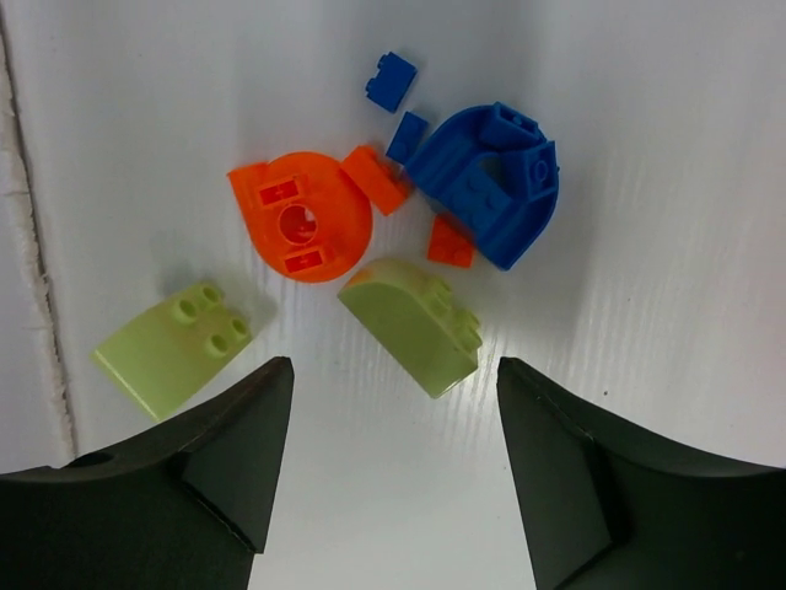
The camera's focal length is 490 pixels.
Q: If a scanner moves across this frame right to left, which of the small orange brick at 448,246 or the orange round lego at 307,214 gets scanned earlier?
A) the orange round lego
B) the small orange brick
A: B
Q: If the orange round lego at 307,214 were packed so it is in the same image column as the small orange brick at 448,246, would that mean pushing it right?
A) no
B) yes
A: B
